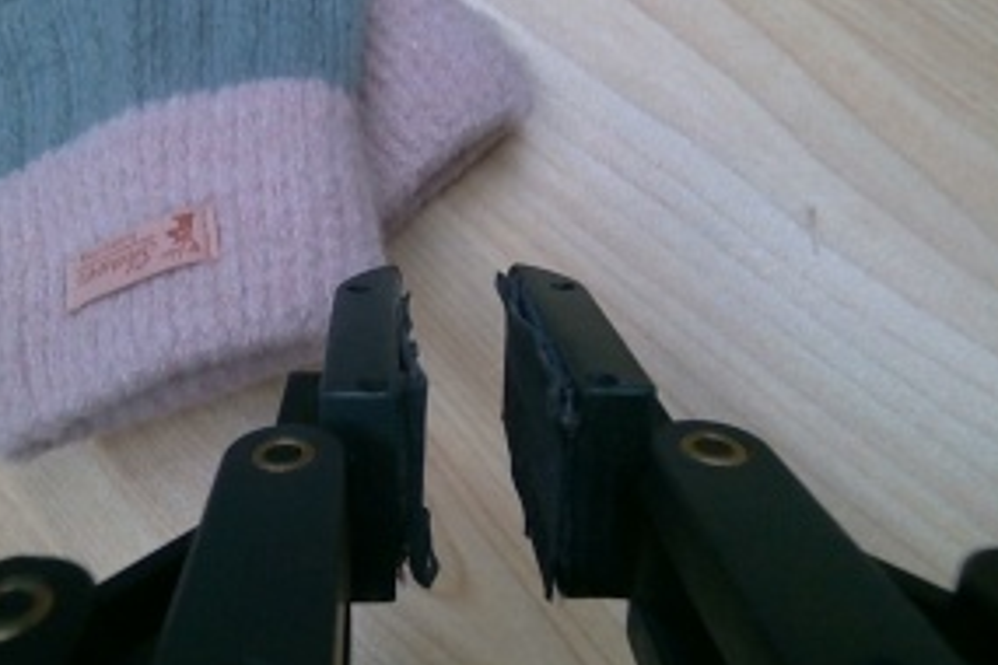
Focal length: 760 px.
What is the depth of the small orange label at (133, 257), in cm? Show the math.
Physical size ≈ 3.0 cm
Edges: (68, 284), (214, 226)
Size in the image = √((214 − 68)² + (284 − 226)²) = 157 px
Distance = focal length × physical size / size in the image = 760 × 3.0 / 157 = 14.5 cm
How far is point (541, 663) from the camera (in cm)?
13.9
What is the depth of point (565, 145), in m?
0.161
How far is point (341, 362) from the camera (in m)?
0.080
